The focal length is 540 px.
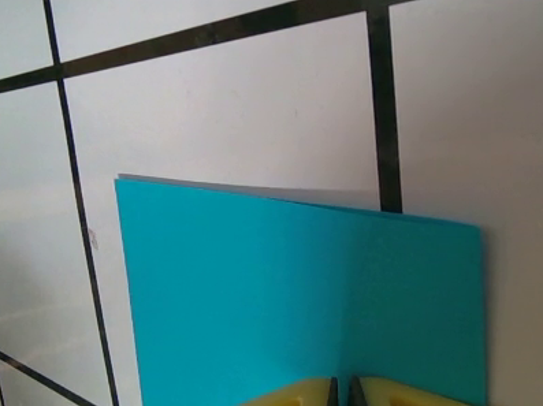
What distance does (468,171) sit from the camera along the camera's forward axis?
70 mm

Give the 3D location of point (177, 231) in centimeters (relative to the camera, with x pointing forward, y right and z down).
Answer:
(11.9, -2.0, 0.6)

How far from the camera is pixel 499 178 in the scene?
0.220ft

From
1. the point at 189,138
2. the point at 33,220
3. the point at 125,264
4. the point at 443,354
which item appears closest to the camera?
the point at 443,354

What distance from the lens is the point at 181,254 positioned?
119 millimetres

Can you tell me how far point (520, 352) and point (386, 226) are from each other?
0.084 feet

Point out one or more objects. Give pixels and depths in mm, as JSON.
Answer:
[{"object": "paper", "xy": [283, 294], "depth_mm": 98}]

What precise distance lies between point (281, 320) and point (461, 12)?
61mm

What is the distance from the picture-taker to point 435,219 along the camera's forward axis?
0.245ft

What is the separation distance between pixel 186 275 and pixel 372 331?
0.049 meters

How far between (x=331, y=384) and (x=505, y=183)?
0.136 ft

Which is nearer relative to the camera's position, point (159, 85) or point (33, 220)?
point (159, 85)

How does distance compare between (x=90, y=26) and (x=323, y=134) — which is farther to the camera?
(x=90, y=26)

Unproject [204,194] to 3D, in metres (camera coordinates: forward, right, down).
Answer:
(0.110, -0.013, -0.002)

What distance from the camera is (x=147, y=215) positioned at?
0.126m

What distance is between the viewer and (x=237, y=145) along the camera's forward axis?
0.335ft

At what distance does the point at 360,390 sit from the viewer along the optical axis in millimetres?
82

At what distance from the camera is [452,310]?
2.93 inches
